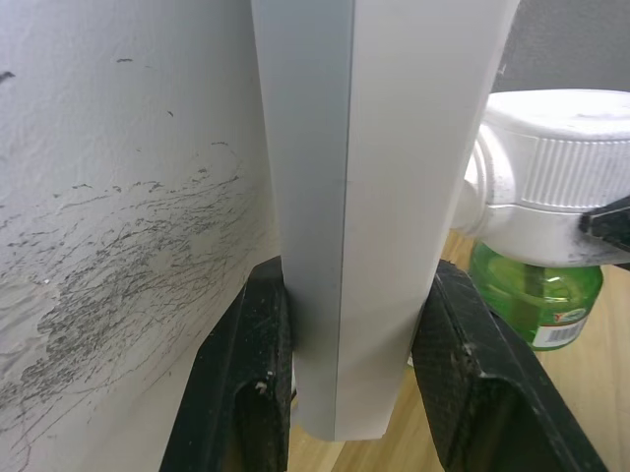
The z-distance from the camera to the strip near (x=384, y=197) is 0.059 meters.
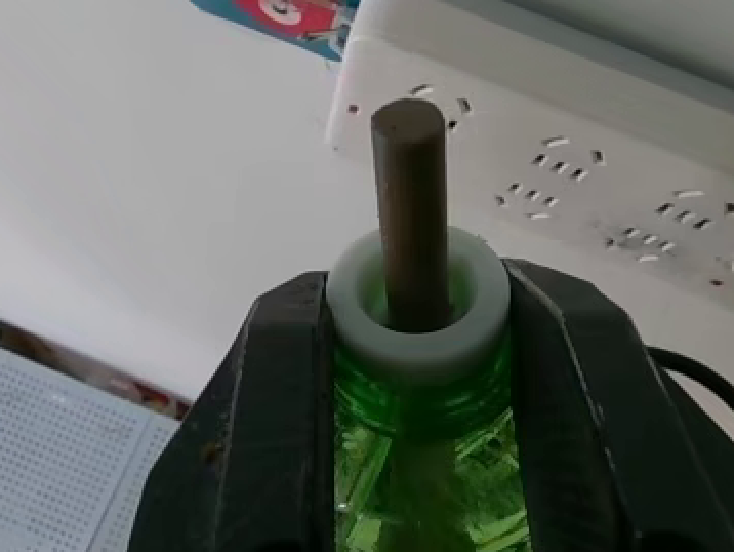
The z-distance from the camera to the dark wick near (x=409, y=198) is 0.079 meters.
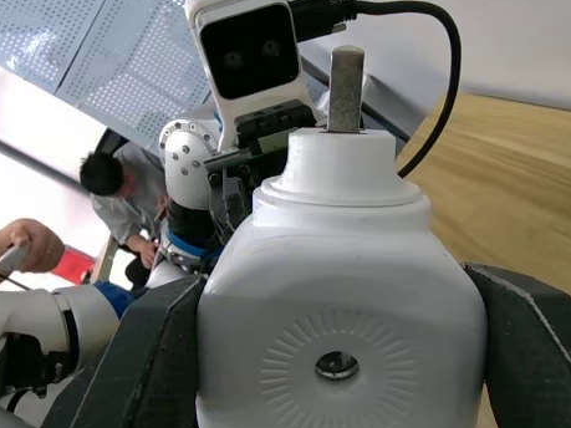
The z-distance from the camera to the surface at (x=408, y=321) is 0.084 meters.
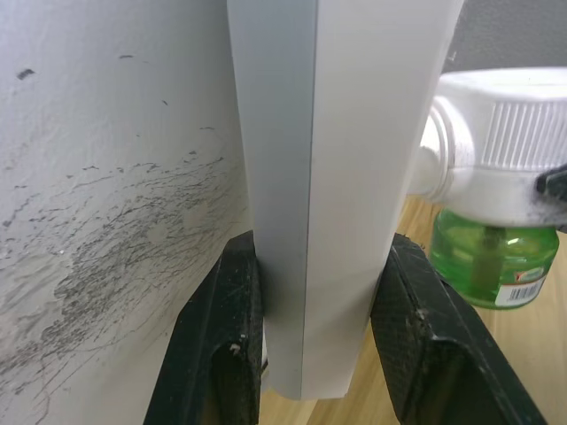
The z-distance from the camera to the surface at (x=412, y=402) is 0.063 meters.
